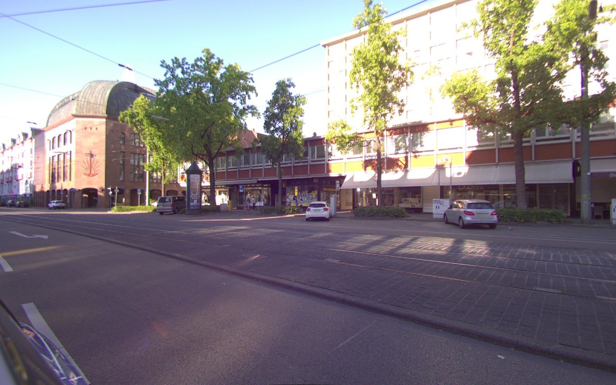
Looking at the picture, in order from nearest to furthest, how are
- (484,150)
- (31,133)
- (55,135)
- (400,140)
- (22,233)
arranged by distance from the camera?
(22,233) → (484,150) → (400,140) → (55,135) → (31,133)

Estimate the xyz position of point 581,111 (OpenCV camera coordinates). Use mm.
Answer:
(14109, -3919, 16243)

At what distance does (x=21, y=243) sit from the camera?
35.3ft

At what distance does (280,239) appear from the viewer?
35.9ft

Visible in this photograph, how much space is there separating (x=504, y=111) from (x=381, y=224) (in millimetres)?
9586

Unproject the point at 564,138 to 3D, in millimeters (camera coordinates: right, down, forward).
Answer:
(21550, -4255, 26389)

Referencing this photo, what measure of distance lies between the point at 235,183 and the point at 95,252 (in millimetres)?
33772

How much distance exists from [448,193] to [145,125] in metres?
35.5

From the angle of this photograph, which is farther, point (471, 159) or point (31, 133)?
point (31, 133)

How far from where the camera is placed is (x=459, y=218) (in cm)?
1799

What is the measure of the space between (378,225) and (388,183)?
359 inches

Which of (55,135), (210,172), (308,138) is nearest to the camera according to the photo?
(308,138)

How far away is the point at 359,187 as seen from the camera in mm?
30240

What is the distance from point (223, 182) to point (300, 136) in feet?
56.4

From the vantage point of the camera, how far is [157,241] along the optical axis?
10.5 meters

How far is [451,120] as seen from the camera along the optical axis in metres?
26.3

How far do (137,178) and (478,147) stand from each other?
59.2 metres

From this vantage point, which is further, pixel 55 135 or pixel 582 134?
pixel 55 135

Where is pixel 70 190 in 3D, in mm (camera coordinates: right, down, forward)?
(-42610, -262, 58529)

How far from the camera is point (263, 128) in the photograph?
105ft

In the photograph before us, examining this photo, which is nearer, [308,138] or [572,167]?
[572,167]

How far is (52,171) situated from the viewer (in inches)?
2591

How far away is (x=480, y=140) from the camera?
3020 cm
